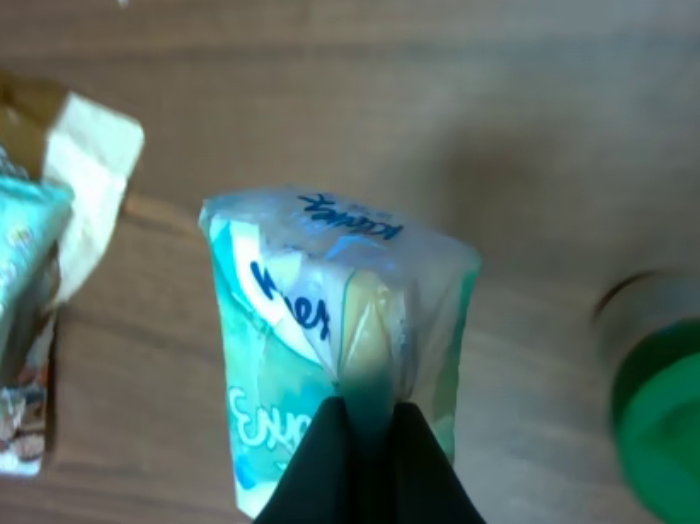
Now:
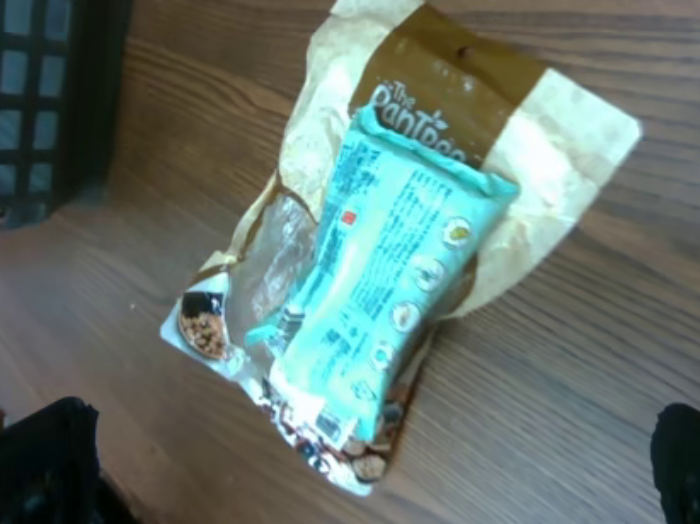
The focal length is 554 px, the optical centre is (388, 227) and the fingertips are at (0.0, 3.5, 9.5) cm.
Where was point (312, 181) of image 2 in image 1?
out of view
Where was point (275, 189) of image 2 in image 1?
out of view
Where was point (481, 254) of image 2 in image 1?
[59, 247]
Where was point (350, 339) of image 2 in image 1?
out of view
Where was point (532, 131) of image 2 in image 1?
[69, 145]
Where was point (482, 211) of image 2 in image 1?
[37, 214]
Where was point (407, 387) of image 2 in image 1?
[42, 368]
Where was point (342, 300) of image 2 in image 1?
out of view
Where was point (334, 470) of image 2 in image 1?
out of view
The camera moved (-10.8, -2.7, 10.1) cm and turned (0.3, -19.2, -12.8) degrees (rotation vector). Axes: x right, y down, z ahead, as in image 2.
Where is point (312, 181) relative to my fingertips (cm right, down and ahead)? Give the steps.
Match in image 1: out of view, so can't triangulate
Estimated depth ~ 26.2 cm
Right of the camera = (x - centre x) * depth / focal length = (312 - 388) * 26.2 / 554 = -3.6 cm
Down from the camera = (y - centre y) * depth / focal length = (181 - 227) * 26.2 / 554 = -2.2 cm
From the fingertips = (right, down, depth) - fingertips = (-3.6, -2.2, 26.2) - (0.0, 3.5, 9.5) = (-3.6, -5.7, 16.7) cm
If I closed now, would that point be between the fingertips? no
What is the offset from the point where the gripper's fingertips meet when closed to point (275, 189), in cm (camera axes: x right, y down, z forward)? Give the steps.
Match in image 1: out of view, so can't triangulate
Estimated depth ~ 27.7 cm
Right of the camera = (x - centre x) * depth / focal length = (275 - 388) * 27.7 / 554 = -5.6 cm
Down from the camera = (y - centre y) * depth / focal length = (189 - 227) * 27.7 / 554 = -1.9 cm
From the fingertips = (right, down, depth) - fingertips = (-5.6, -1.9, 27.7) - (0.0, 3.5, 9.5) = (-5.6, -5.4, 18.2) cm
If I closed now, would that point be between the fingertips? no
